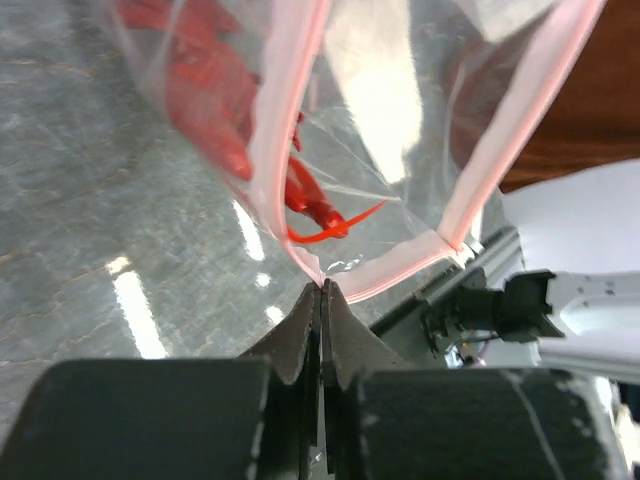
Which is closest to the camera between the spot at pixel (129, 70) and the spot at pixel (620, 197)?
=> The spot at pixel (129, 70).
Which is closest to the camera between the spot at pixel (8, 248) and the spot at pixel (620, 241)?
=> The spot at pixel (8, 248).
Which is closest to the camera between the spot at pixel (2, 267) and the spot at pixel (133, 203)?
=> The spot at pixel (2, 267).
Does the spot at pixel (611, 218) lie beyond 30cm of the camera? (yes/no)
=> Yes.
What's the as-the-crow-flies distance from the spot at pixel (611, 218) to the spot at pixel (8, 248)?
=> 83.8cm.
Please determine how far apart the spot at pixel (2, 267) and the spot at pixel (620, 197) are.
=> 83.6cm.
